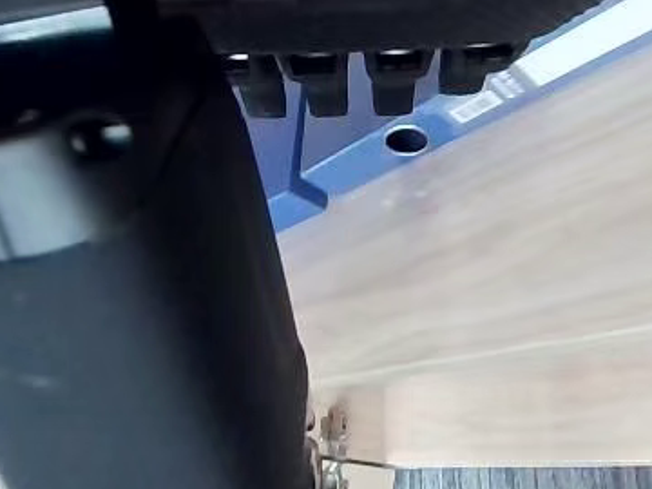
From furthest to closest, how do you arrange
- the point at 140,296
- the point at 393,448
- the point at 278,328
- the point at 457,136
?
the point at 393,448, the point at 457,136, the point at 278,328, the point at 140,296

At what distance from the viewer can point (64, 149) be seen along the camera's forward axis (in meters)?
0.045

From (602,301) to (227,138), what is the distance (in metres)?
0.203

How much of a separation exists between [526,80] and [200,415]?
0.846 ft

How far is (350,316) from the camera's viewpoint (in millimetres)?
330

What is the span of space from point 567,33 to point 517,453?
1.794 ft

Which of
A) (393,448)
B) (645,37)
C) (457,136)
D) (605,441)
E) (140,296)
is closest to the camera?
(140,296)

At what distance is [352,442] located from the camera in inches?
29.73

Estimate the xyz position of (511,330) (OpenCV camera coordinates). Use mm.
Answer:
(83, 38, 246)

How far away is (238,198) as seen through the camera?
2.43 inches

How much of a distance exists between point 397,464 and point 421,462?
43 millimetres

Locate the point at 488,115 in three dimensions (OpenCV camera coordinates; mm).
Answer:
(89, -71, 291)

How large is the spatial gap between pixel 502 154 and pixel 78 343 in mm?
262

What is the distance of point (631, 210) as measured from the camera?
0.723 ft

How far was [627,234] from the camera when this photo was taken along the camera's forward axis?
219 millimetres

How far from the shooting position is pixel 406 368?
28.7 cm

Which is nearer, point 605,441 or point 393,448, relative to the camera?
point 605,441

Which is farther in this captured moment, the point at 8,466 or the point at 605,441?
the point at 605,441

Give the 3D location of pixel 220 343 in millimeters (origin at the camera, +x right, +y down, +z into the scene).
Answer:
(-11, 11, 60)

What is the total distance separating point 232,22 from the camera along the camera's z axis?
0.199 feet

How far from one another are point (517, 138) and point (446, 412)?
0.539 meters

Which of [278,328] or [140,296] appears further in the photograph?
[278,328]

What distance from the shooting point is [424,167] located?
322mm
